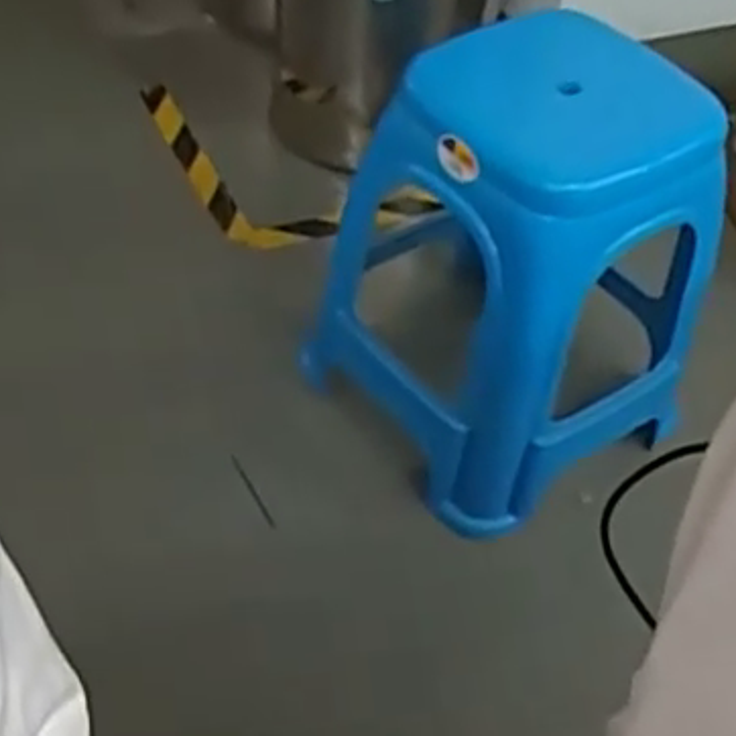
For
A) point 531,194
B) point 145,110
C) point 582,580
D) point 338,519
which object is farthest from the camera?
point 145,110

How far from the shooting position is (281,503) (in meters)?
1.471

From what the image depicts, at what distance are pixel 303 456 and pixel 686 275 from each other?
0.506 m

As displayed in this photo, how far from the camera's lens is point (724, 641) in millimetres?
508

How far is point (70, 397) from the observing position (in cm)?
163.2

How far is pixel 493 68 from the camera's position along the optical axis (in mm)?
1285

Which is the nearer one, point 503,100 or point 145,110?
point 503,100

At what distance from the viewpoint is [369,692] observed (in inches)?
51.56

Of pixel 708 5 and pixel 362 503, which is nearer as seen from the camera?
pixel 362 503

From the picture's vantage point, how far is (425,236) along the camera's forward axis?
1688 millimetres

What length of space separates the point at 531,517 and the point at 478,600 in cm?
13.6

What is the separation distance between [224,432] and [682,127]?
69.0 centimetres

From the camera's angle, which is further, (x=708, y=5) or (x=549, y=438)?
(x=708, y=5)

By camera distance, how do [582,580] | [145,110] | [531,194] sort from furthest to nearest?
[145,110] → [582,580] → [531,194]

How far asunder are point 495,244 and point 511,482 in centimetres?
29.7

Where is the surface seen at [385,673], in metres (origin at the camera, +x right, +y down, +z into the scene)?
(0.019, 0.339, 1.320)

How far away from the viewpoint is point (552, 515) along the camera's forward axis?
4.635ft

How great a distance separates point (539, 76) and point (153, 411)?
0.704 m

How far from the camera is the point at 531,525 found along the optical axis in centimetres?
139.9

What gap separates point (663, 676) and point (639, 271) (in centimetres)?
95.7

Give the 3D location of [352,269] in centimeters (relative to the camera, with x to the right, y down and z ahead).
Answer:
(-1.9, -12.1, 148.1)

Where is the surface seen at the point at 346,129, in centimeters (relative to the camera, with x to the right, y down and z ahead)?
(-3.3, -36.5, 186.0)

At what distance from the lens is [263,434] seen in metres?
1.549
